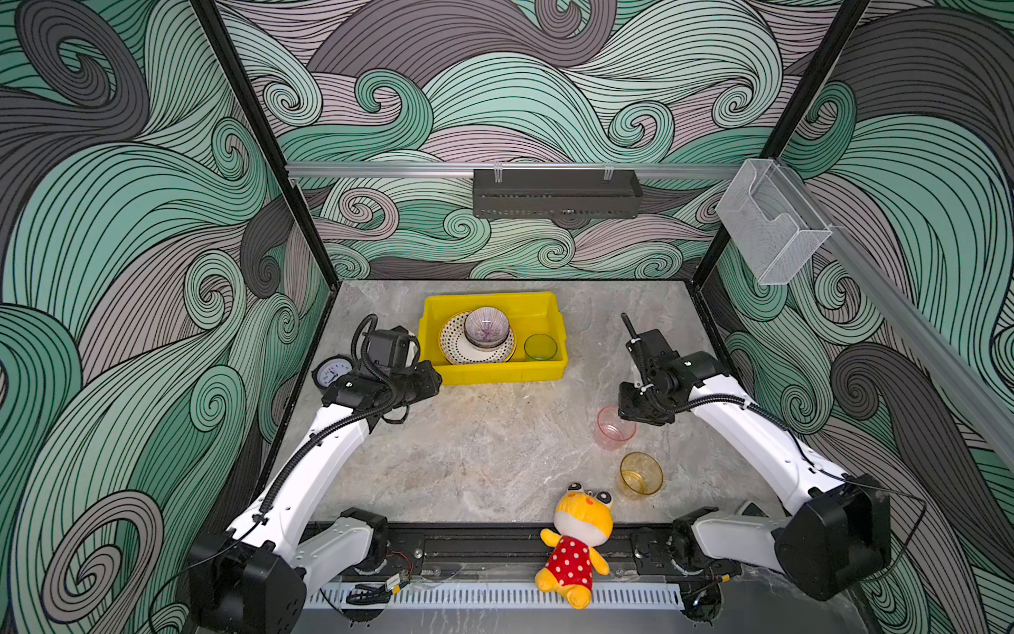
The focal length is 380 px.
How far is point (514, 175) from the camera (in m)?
0.962
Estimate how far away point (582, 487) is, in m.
0.804
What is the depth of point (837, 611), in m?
0.693
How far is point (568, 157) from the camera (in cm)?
96.3
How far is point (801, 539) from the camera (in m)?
0.415
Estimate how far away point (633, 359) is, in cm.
68.4
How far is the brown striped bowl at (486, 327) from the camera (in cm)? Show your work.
Edge pixels: (463, 327), (509, 327)
Physical span ≈ 11.9 cm
Span in pixels = 509 − 463 = 46 px
Depth = focal length × physical span / span in pixels = 380 × 11.9 / 46 = 98.3 cm
